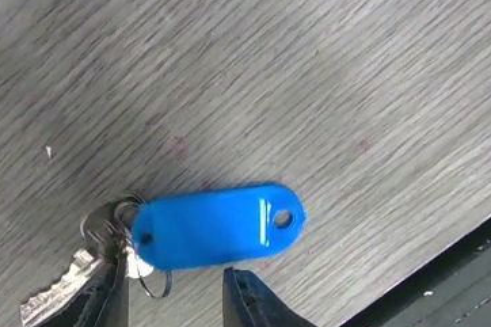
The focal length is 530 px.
<question>Does the extended centerline of the gripper come within 3 cm of the blue key?
(a) Yes
(b) No</question>
<answer>a</answer>
<question>How far ahead of the fingertips, along the gripper's axis, is the blue key (centimeters)?</question>
<answer>0.9 cm</answer>
